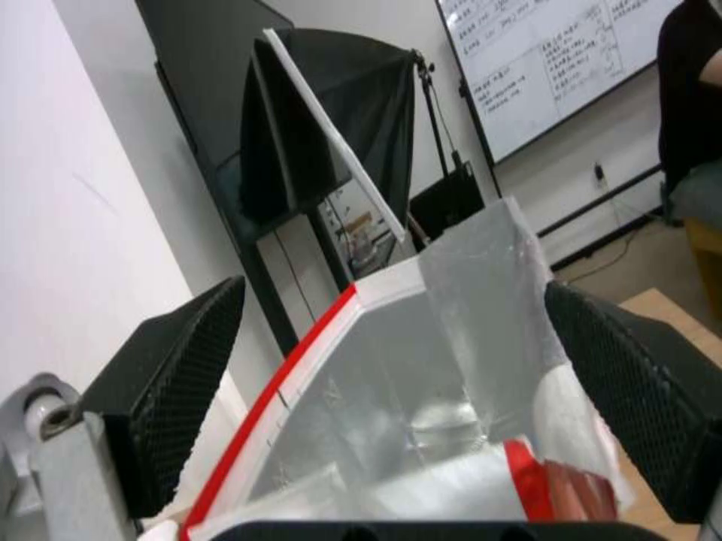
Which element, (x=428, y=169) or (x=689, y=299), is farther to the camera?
(x=428, y=169)

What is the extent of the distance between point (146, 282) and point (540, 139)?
8.231ft

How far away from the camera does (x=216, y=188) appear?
2.701 ft

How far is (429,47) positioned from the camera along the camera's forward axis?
2428 millimetres

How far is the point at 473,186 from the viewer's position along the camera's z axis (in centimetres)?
259.8

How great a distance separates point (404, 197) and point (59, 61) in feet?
3.15

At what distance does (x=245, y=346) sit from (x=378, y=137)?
27.05 inches

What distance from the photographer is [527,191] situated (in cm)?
262.7

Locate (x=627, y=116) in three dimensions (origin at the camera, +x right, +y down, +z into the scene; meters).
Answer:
(1.749, -0.774, 2.403)

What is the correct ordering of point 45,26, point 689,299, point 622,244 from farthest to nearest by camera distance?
point 622,244 → point 689,299 → point 45,26

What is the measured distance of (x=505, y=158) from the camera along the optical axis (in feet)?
7.69

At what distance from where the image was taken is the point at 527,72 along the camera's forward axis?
220.8cm

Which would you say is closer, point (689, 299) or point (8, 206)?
point (8, 206)

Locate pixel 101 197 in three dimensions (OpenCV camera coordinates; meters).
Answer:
(-0.602, -0.129, 0.830)

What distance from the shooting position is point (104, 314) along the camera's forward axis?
895mm

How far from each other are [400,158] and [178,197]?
72.5cm

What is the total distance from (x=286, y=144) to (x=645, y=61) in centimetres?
224.2

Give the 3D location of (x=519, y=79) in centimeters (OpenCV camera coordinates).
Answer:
(95.2, -88.7, 222.4)

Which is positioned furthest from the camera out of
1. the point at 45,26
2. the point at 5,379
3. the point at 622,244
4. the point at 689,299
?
the point at 622,244

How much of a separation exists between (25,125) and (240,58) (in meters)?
0.50

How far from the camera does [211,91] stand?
85.1 centimetres

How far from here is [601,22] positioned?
6.897 feet

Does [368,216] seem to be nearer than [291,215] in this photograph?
No
